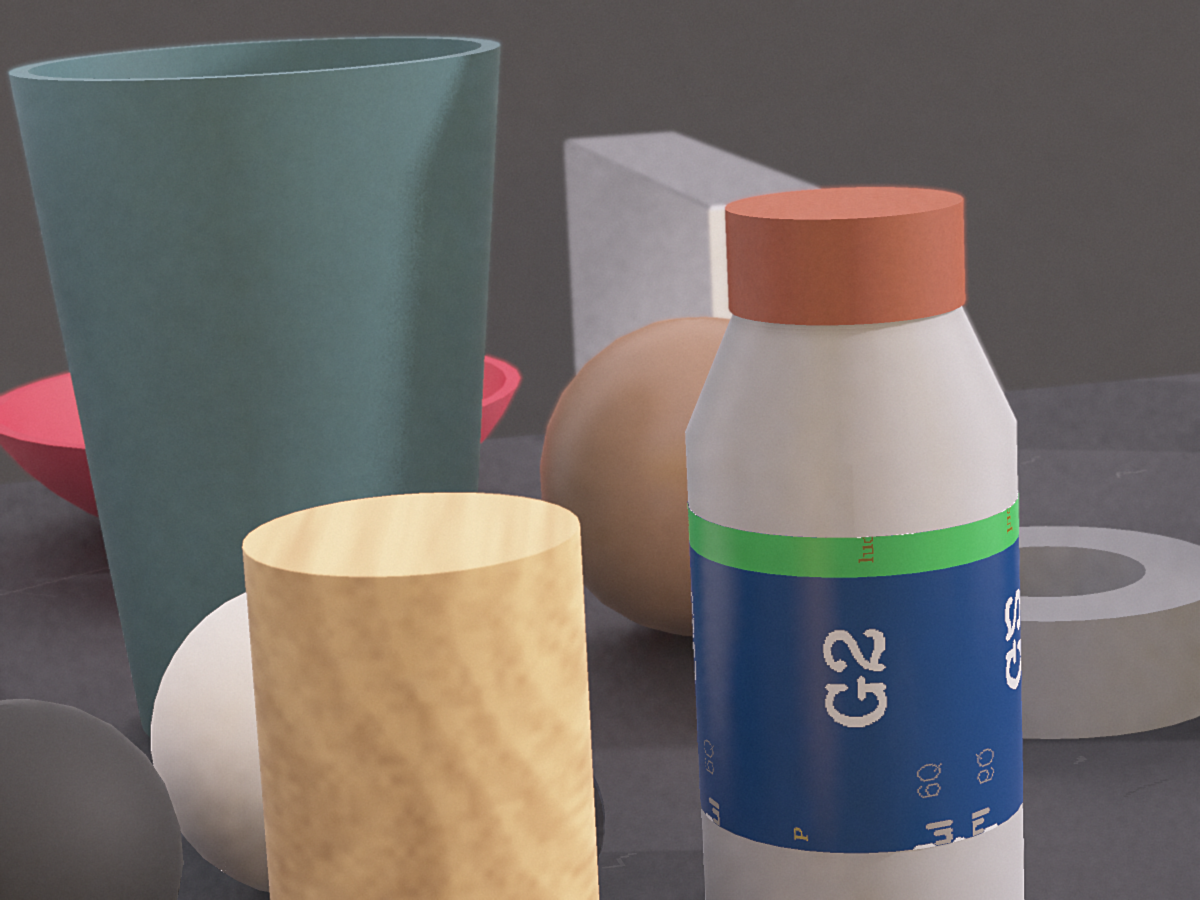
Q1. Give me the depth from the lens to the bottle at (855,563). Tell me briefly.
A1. It's roughly 0.337 m from the lens.

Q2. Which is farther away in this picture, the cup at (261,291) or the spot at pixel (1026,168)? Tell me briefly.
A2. The farther one is the spot at pixel (1026,168).

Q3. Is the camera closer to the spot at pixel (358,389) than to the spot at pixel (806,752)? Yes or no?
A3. no

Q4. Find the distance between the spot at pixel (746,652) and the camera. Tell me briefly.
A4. It's about 0.345 m away.

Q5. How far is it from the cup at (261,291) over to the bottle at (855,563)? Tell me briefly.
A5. Looks like 0.119 m.

